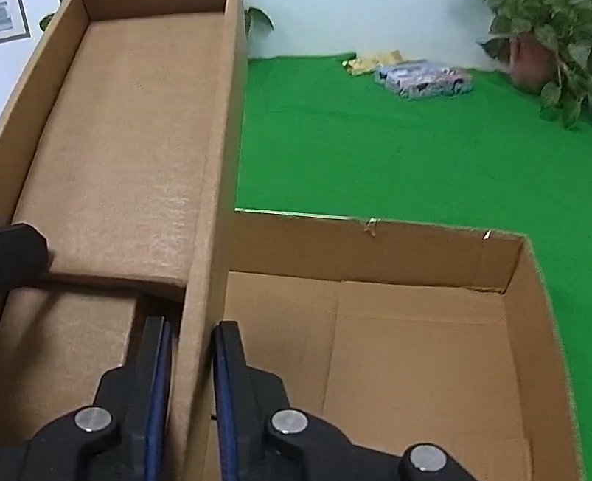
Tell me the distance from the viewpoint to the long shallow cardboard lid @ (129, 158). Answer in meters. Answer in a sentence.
Measured from the camera, the long shallow cardboard lid @ (129, 158) is 0.159 m away.
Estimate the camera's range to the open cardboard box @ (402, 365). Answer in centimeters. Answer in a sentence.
The camera sees the open cardboard box @ (402, 365) at a depth of 36.1 cm.
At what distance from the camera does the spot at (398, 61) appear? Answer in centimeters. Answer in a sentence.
Relative to the camera, the spot at (398, 61) sits at a depth of 104.0 cm.
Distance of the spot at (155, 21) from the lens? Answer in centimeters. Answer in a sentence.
The range from the camera to the spot at (155, 21) is 19.6 cm.
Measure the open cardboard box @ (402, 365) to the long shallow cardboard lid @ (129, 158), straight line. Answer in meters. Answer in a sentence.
Between the open cardboard box @ (402, 365) and the long shallow cardboard lid @ (129, 158), the distance is 0.286 m.
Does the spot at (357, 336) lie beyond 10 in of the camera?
Yep
